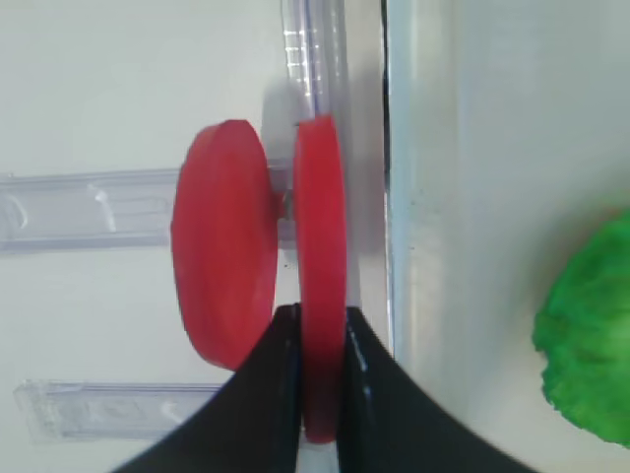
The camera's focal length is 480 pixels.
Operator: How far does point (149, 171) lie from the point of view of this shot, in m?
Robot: 0.204 metres
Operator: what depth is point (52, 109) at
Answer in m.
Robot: 0.199 metres
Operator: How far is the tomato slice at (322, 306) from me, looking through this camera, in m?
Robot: 0.093 metres
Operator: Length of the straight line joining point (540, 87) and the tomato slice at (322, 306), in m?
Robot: 0.126 metres
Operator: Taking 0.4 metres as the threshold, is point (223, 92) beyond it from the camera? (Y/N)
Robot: N
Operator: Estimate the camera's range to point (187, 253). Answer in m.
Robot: 0.122 metres
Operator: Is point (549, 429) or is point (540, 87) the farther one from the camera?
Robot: Point (549, 429)
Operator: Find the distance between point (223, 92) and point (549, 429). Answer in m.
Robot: 0.213 metres
